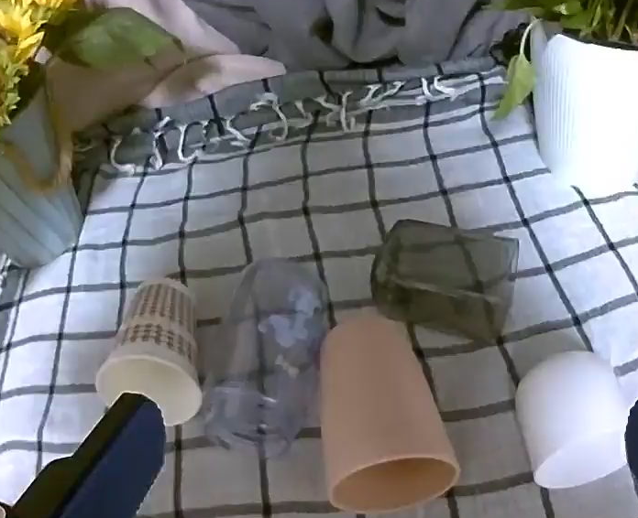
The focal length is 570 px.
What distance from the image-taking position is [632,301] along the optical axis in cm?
38.0

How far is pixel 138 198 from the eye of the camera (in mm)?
569

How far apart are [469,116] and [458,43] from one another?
0.08 m

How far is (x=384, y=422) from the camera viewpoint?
0.29 metres

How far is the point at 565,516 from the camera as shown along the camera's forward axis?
0.29m

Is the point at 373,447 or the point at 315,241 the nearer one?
the point at 373,447

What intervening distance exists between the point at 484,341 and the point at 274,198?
0.797 ft

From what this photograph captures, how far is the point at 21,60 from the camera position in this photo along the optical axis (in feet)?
1.21

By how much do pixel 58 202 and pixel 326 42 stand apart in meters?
0.32

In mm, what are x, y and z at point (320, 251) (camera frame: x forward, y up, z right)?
(475, 6, 1)

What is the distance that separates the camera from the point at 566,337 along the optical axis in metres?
0.37

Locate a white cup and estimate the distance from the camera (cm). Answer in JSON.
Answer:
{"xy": [570, 417], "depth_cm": 27.5}

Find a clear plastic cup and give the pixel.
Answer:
(272, 358)

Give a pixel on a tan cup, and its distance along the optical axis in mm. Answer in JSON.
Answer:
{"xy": [382, 417], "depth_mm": 295}

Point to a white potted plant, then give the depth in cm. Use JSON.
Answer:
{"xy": [611, 83], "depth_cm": 36.7}

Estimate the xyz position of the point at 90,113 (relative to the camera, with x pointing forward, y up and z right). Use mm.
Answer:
(581, 157, -259)

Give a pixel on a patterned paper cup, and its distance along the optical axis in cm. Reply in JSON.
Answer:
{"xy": [155, 349], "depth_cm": 35.3}

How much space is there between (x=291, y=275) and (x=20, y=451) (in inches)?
10.39

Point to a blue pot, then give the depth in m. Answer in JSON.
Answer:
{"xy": [21, 199], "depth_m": 0.463}

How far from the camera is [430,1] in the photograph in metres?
0.48

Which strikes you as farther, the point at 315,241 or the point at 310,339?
the point at 315,241

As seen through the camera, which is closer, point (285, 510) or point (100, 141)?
point (285, 510)

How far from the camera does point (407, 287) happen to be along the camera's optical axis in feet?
1.27
